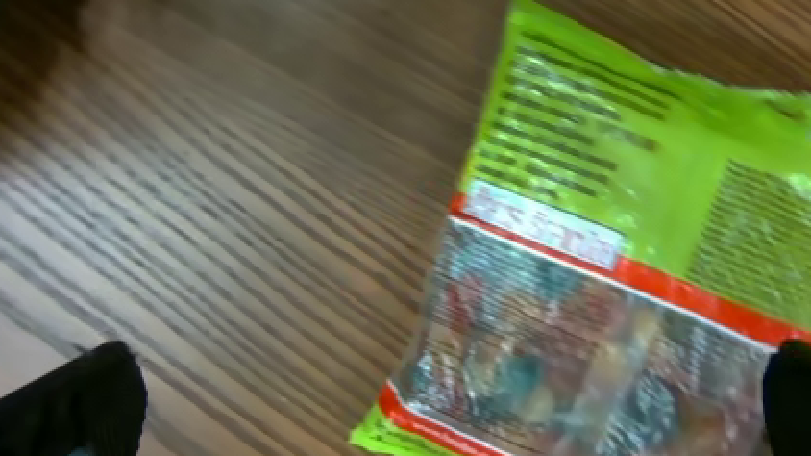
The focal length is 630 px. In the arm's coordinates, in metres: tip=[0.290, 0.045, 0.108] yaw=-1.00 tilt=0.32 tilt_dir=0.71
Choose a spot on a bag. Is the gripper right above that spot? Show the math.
Bag: pixel (667, 270)
Where the gripper would land: (471, 214)
Offset right in the image ≈ 0.060 m
Offset up in the image ≈ -0.014 m
Image right, in the arm's axes = (cos(yaw), sin(yaw)) = (cos(-1.00), sin(-1.00)) = (0.540, -0.841)
Image up, in the arm's axes = (-sin(yaw), cos(yaw)) = (0.841, 0.540)
Move = offset right × image right + offset up × image up = 0.060 × (0.540, -0.841) + (-0.014) × (0.841, 0.540) = (0.021, -0.058) m
New position = tip + move = (0.290, 0.045) + (0.021, -0.058) = (0.311, -0.013) m
Distance to move = √(0.021² + (-0.058)²) = 0.062 m
Lined up (within 0.02 m)? 0.062 ≥ 0.02, so no
